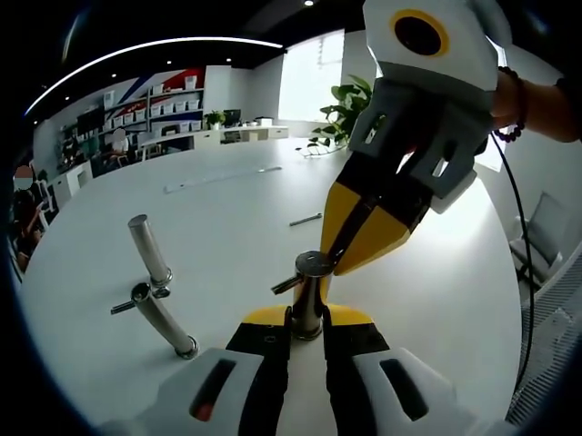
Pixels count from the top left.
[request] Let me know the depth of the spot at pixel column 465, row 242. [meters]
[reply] 0.232m
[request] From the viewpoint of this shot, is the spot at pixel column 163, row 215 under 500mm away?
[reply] yes
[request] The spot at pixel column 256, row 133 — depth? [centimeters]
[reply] 327.3cm
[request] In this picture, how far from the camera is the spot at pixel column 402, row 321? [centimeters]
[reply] 12.7cm
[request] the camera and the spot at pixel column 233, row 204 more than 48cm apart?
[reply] no
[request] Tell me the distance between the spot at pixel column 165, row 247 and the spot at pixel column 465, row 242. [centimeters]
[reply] 42.9cm
